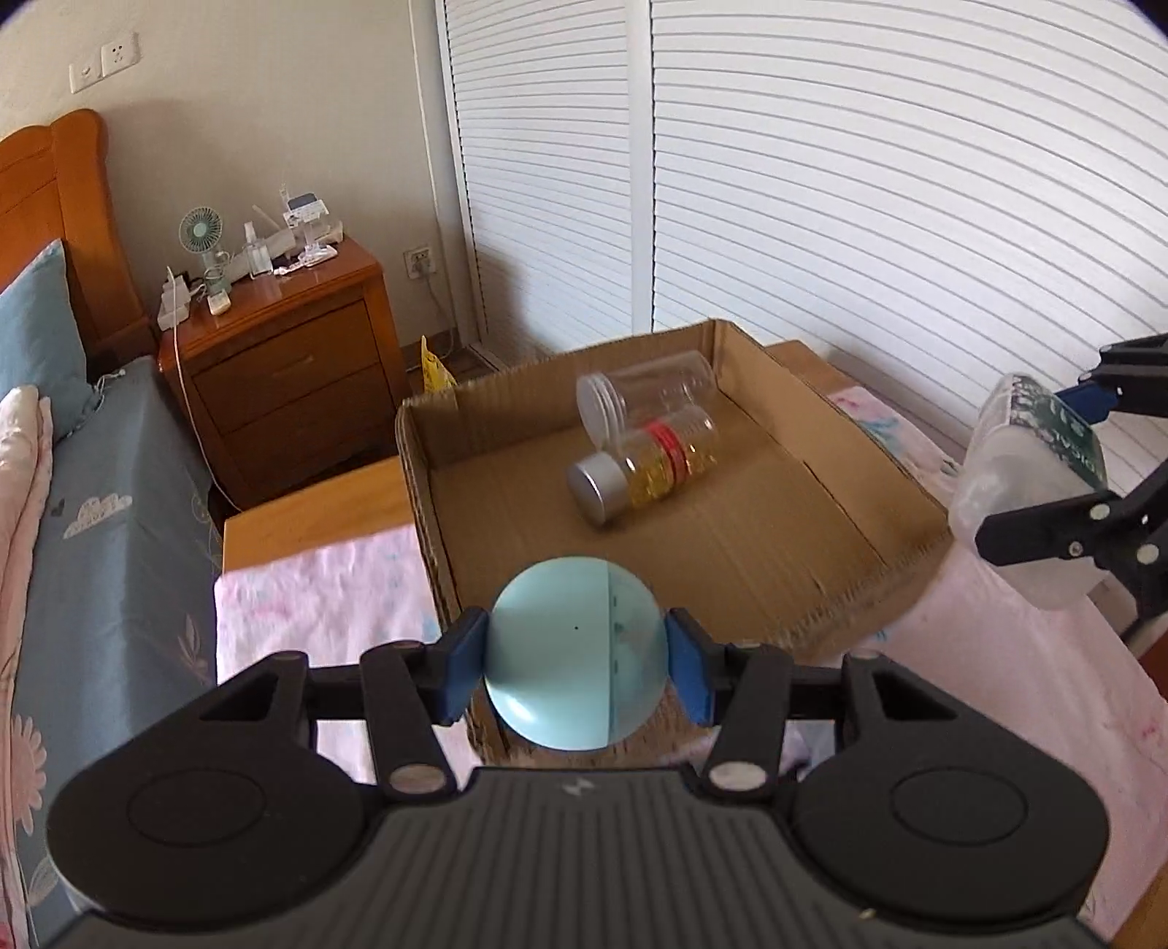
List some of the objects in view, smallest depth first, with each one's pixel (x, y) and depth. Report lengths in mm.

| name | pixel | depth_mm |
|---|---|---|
| cardboard box | [806, 537] | 312 |
| small green fan | [201, 228] | 827 |
| white power strip | [174, 309] | 836 |
| wooden nightstand | [304, 374] | 962 |
| yellow plastic bag | [436, 377] | 1003 |

